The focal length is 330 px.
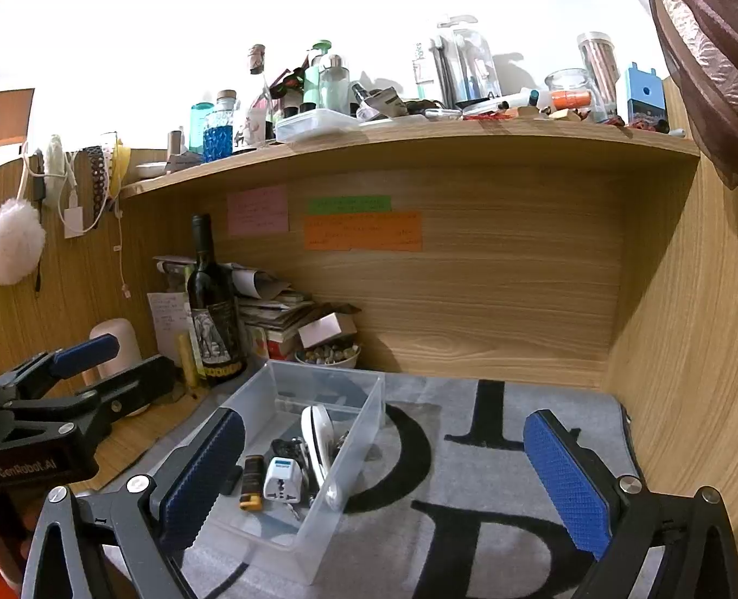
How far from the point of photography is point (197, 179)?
1.297ft

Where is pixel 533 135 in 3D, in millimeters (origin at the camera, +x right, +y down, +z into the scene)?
(137, -142, 236)

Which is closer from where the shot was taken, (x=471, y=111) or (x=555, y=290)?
(x=471, y=111)

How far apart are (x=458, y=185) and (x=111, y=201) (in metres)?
0.561

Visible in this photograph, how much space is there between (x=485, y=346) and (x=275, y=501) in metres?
0.393

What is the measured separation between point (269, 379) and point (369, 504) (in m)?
0.224

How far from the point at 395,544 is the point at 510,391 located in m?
0.295

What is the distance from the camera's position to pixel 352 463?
30.5 centimetres

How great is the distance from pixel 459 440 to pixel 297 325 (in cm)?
31.6

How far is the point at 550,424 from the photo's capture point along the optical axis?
8.9 cm

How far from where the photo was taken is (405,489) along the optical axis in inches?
12.09

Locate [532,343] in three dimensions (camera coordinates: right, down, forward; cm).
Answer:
(26.2, 6.9, 49.1)

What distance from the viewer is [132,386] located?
0.116 metres

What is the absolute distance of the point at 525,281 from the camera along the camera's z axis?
473mm

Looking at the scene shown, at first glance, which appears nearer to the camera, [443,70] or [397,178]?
[443,70]

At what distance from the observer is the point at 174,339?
55.1cm

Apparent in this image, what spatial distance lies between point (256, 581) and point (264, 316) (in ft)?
1.236

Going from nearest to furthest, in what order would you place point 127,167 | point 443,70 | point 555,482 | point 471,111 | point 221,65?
1. point 555,482
2. point 471,111
3. point 443,70
4. point 127,167
5. point 221,65

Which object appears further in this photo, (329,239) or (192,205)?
(192,205)

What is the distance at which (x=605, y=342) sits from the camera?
1.444 feet

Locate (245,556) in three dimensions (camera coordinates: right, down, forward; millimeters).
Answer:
(-106, 209, 202)

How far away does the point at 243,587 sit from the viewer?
0.611 feet

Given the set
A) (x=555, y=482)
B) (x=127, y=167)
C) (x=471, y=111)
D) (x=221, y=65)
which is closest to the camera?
(x=555, y=482)
